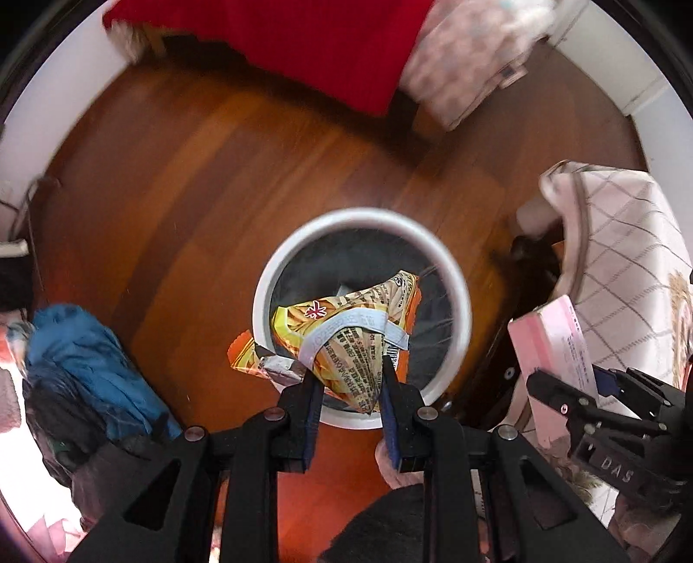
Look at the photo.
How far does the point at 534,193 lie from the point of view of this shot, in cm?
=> Roughly 60.3 centimetres.
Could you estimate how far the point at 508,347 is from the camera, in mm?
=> Its depth is about 482 millimetres.
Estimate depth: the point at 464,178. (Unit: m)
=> The camera is 0.588 metres from the point at 464,178.
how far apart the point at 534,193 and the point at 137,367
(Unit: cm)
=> It's about 118.2 centimetres.
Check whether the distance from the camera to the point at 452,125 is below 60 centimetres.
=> yes
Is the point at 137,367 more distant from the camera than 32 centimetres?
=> yes
